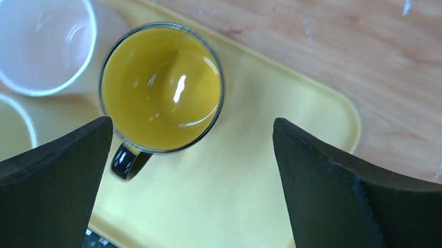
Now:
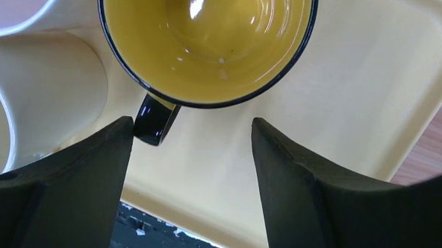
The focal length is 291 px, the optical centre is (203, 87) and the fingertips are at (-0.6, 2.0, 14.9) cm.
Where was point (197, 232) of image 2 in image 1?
out of view
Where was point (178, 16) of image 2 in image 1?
[157, 93]
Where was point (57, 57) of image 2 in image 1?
[71, 113]
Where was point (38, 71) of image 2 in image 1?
[58, 120]
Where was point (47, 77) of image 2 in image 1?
[63, 125]
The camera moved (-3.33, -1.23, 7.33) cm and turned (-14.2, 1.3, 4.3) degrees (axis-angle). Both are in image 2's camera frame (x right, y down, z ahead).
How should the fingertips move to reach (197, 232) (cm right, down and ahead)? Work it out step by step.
Match in image 1: out of view, so can't triangulate
Depth by eye ≈ 23.1 cm
Right of the camera ≈ -0.5 cm
Down from the camera ≈ 11.7 cm
Offset = (right, down, depth) − fingertips = (-0.5, 11.7, 23.1) − (-0.6, 2.0, 14.9) = (0.1, 9.7, 8.2) cm
Is that point where the fingertips would close? no
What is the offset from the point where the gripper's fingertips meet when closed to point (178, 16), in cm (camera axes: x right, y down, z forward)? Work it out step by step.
Match in image 1: (157, 93)
Lens distortion: small
Corrected for the turn = (157, 93) rotated by (14.2, -1.3, -4.3) degrees = (147, 24)
Parallax in x = 147 − 178 = -31 px
Pixels from centre = 147 − 203 = -56 px
Depth = (focal length × move right − pixels from centre × move ahead) / parallax = (291 × (-3.33) − (-56) × 7.33) / (-31) = (-969.03 − (-410.48)) / (-31) = -558.55 / (-31) = 18.0 cm
Right of the camera = (x − centre x) × depth / focal length = (178 − 203) × 18.0 / 291 = -1.5 cm
Down from the camera = (y − centre y) × depth / focal length = (16 − 87) × 18.0 / 291 = -4.4 cm
Offset = (right, down, depth) − fingertips = (-1.5, -4.4, 18.0) − (-0.6, 2.0, 14.9) = (-0.9, -6.4, 3.1) cm
Is that point where the fingertips would close? no
